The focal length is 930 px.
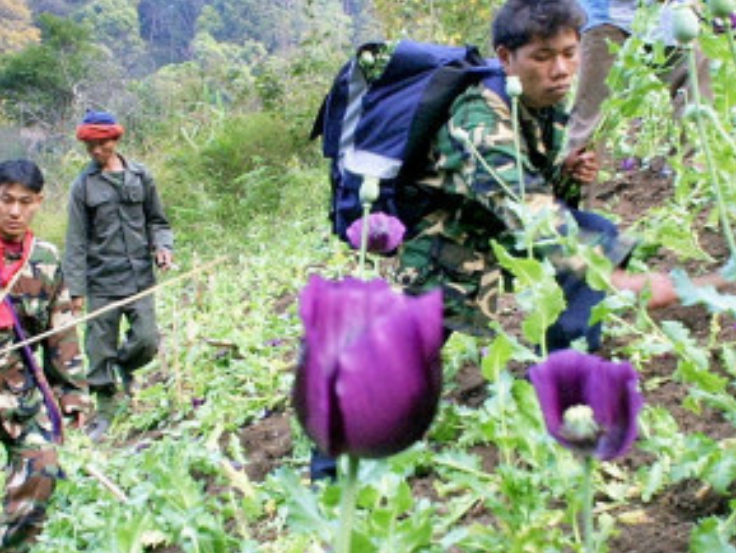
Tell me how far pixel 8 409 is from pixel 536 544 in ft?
8.19

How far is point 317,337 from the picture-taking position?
654 millimetres

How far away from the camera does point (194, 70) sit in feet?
60.0

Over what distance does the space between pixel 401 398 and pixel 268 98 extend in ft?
34.3

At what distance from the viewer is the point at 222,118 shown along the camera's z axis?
36.6 ft

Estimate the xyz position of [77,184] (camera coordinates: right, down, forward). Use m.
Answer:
(-1.52, -0.48, 4.88)

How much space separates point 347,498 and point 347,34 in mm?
13861

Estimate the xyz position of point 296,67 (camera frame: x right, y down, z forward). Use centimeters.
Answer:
(-82, -240, 1054)

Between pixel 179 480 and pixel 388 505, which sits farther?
pixel 179 480

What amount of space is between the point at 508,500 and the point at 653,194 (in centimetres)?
286

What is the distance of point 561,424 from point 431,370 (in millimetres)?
395

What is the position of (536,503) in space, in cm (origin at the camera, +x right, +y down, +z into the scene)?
(30, 40, 166)

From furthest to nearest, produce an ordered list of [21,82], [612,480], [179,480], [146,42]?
1. [146,42]
2. [21,82]
3. [612,480]
4. [179,480]

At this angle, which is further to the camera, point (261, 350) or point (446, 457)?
point (261, 350)

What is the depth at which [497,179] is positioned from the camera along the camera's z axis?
1984 mm

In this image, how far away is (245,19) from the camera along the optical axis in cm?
4620

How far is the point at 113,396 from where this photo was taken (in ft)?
17.1

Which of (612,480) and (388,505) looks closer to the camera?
(388,505)

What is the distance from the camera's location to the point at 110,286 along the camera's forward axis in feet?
16.3

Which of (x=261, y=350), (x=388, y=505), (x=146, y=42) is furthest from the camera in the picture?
(x=146, y=42)

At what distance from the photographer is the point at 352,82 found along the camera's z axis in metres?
2.55

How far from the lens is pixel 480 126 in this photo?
218 cm

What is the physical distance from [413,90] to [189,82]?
1395 cm
